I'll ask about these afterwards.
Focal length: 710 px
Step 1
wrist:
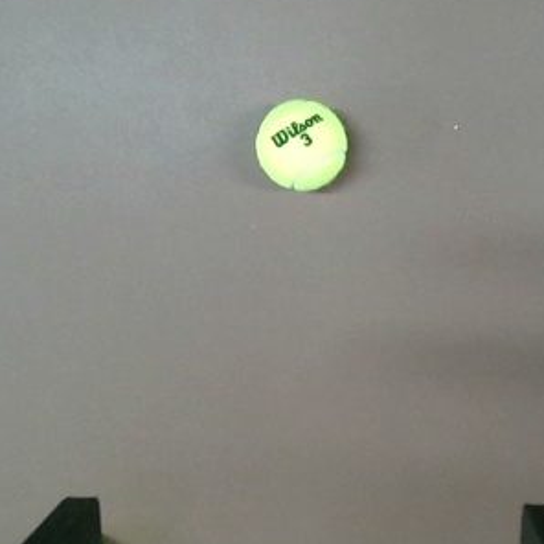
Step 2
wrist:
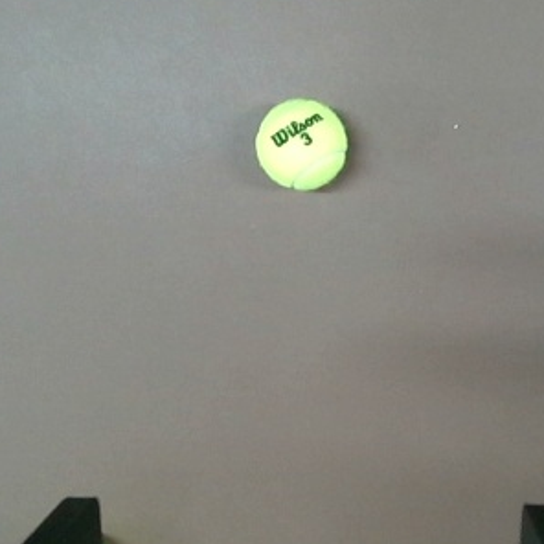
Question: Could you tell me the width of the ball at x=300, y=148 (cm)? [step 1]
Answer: It's about 7.0 cm across.

